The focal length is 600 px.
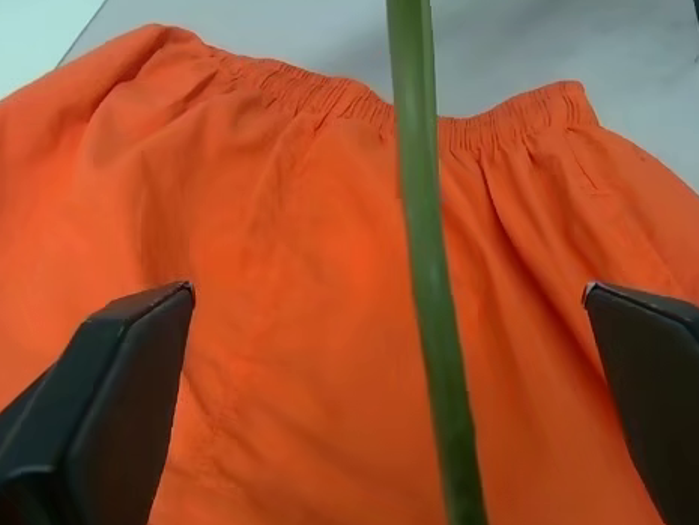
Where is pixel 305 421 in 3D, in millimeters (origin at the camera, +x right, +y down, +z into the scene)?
(-16, 55, 205)

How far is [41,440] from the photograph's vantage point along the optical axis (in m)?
0.06

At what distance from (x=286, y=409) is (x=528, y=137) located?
0.17 m

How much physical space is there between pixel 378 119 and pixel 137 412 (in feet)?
0.79

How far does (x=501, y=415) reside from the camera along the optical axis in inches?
8.02

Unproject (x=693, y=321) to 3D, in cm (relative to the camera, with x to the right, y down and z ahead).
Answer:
(4.5, 0.8, 7.9)

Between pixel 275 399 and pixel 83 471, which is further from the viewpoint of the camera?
pixel 275 399

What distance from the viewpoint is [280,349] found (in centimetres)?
22.1

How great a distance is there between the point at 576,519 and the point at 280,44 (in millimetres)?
296

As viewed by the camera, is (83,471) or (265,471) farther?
(265,471)

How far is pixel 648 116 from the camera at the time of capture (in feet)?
1.06

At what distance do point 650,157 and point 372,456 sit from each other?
16.9 centimetres

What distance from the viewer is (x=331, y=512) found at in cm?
18.6

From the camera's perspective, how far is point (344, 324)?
231mm

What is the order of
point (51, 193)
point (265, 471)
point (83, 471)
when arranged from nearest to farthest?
point (83, 471) → point (265, 471) → point (51, 193)

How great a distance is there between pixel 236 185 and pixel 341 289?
67 millimetres

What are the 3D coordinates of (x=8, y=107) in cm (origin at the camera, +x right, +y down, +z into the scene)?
(-15.9, -7.2, 27.0)

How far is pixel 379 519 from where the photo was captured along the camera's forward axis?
0.613 ft

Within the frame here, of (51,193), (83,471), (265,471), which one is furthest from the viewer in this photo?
(51,193)

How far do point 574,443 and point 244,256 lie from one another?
5.52 inches

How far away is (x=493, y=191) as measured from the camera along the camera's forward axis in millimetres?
262

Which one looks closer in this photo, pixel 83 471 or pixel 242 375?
pixel 83 471

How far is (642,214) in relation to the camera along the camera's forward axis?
0.23 m
